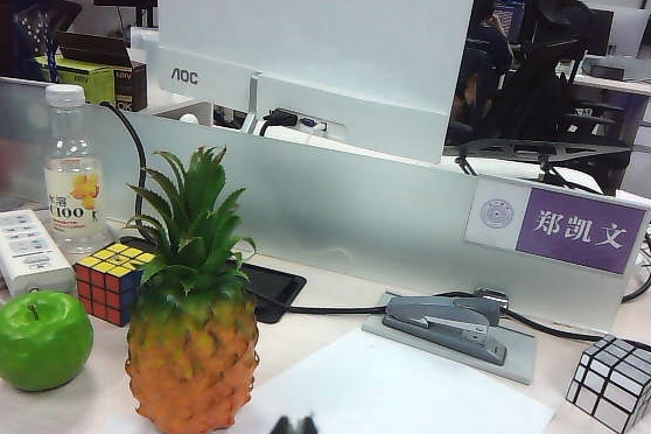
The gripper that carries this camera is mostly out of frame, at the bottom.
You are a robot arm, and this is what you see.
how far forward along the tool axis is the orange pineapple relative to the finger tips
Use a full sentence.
Only counting the approach direction, the orange pineapple is forward of the fingertip plane by 20.9 cm.
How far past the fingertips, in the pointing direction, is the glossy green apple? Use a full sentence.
The forward offset of the glossy green apple from the gripper's fingertips along the tool axis is 24.3 cm.
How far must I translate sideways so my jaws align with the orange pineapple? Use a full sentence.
Seen from the wrist camera, the orange pineapple is offset from the fingertips by 10.4 cm to the left.
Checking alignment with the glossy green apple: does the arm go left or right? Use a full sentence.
To center on the glossy green apple, the arm must translate left.
